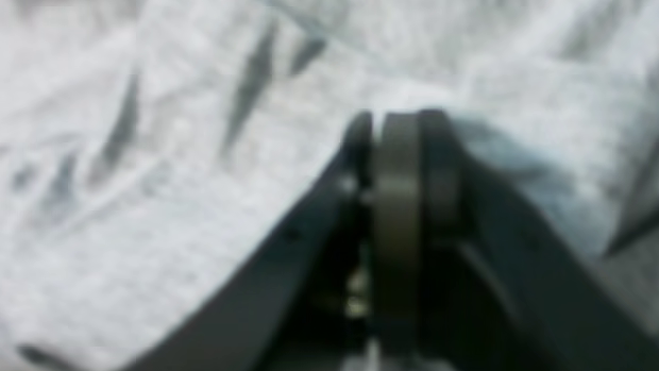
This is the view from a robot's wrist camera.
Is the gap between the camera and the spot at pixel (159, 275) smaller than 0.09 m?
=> no
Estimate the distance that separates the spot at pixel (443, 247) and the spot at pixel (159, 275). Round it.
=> 0.09 m
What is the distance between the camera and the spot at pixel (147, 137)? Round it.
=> 0.17 m
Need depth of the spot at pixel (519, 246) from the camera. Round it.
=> 0.08 m
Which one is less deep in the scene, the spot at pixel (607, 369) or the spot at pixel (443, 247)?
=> the spot at pixel (607, 369)
